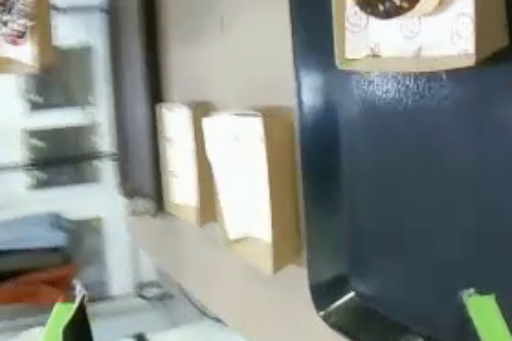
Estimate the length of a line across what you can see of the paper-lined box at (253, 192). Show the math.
True size ≈ 14.9 cm
Edges: (248, 110), (258, 265)
Size in pixels = √((258 - 248)² + (265 - 110)²) = 155 px
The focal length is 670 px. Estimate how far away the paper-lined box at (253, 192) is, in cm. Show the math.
Depth = focal length × true size / size in pixels = 670 × 14.9 / 155 = 64.4 cm
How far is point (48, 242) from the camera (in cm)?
412.2
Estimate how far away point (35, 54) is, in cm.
69.0
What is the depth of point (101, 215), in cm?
424.1
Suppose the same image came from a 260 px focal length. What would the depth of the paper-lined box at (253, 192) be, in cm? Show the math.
Depth = focal length × true size / size in pixels = 260 × 14.9 / 155 = 25.0 cm
